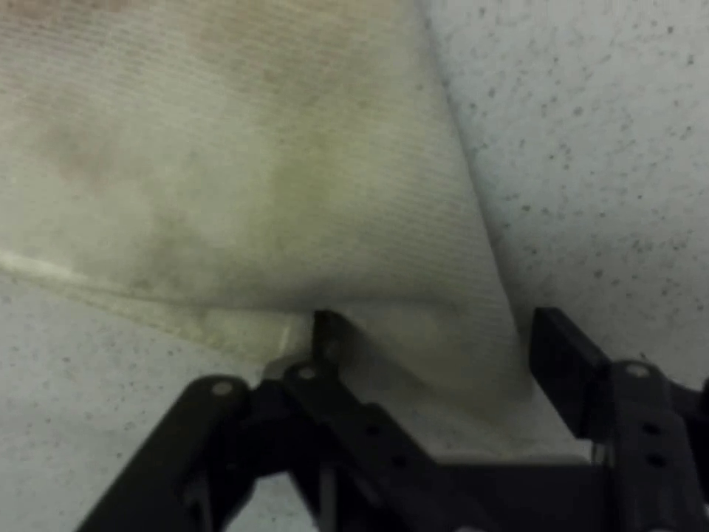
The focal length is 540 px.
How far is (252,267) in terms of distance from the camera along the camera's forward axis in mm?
142

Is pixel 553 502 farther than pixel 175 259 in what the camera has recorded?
No

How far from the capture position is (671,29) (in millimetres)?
143

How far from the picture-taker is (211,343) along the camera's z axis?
6.56 inches

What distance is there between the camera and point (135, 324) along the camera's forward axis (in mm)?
182

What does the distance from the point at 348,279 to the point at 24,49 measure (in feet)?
0.319

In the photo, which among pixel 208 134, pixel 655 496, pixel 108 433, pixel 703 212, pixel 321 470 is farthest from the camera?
pixel 108 433

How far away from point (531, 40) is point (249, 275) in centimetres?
9.7

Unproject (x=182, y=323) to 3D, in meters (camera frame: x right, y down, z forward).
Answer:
(-0.053, 0.018, 0.165)

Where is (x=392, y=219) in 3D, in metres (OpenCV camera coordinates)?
(0.009, -0.011, 0.135)

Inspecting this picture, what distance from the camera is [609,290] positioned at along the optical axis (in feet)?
0.572

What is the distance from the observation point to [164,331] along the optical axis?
0.554 feet

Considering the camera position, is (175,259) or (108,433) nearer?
(175,259)

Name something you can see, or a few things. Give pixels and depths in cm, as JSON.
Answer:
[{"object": "towel", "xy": [168, 162], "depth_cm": 13.9}]

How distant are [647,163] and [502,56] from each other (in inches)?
2.09

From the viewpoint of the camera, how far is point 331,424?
0.097 m

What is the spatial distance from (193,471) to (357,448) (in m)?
0.028

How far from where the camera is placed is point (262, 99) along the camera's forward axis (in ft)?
0.448
